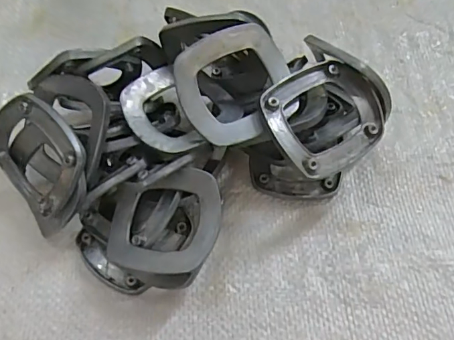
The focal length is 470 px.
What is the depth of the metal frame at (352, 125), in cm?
24.9
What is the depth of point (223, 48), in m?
0.249
